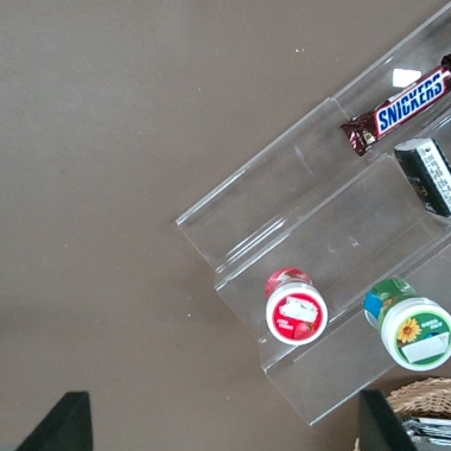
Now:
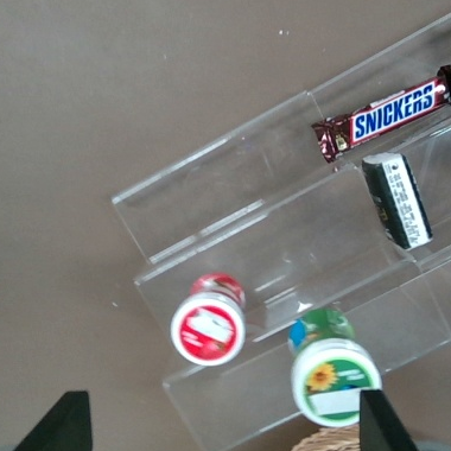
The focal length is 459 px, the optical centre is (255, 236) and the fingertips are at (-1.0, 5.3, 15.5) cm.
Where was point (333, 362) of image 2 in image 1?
[416, 317]
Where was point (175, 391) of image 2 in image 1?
[272, 373]
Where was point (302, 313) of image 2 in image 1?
[366, 289]
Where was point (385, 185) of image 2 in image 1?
[421, 166]
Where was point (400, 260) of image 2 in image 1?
[443, 228]
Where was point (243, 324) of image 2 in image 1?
[325, 304]
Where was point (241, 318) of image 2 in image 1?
[322, 299]
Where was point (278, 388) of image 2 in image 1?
[360, 354]
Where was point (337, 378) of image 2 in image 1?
[421, 328]
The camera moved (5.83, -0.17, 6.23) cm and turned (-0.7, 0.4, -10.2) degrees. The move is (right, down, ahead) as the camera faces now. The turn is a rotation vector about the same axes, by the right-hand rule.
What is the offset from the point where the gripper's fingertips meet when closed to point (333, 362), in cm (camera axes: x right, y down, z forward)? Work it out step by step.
In image 1: (416, 317)
Lens distortion: small
Corrected for the turn = (416, 317) rotated by (0.7, -0.4, 10.2) degrees = (396, 338)
Disparity in x = 396 - 333 = 63 px
Pixels from centre = 396 - 255 = 141 px
Depth = (focal length · move right - pixels from centre · move ahead) / disparity = (459 · 5.83 - 141 · 6.23) / 63 = (2675.97 - 878.43) / 63 = 1797.54 / 63 = 28.5 cm
Right of the camera = (x - centre x) · depth / focal length = (333 - 255) · 28.5 / 459 = 4.8 cm
Down from the camera = (y - centre y) · depth / focal length = (362 - 236) · 28.5 / 459 = 7.8 cm
From the fingertips = (right, down, depth) - fingertips = (4.8, 7.8, 28.5) - (-1.0, 5.3, 15.5) = (5.8, 2.5, 13.0) cm
Between the fingers? no
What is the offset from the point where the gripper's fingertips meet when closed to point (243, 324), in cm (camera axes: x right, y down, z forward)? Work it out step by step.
In image 1: (325, 304)
Lens distortion: small
Corrected for the turn = (325, 304) rotated by (0.7, -0.4, 10.2) degrees = (309, 309)
Disparity in x = 309 - 243 = 66 px
Pixels from centre = 309 - 255 = 54 px
Depth = (focal length · move right - pixels from centre · move ahead) / disparity = (459 · 5.83 - 54 · 6.23) / 66 = (2675.97 - 336.42) / 66 = 2339.55 / 66 = 35.4 cm
Right of the camera = (x - centre x) · depth / focal length = (243 - 255) · 35.4 / 459 = -0.9 cm
Down from the camera = (y - centre y) · depth / focal length = (324 - 236) · 35.4 / 459 = 6.8 cm
From the fingertips = (right, down, depth) - fingertips = (-0.9, 6.8, 35.4) - (-1.0, 5.3, 15.5) = (0.1, 1.5, 19.9) cm
Between the fingers? no
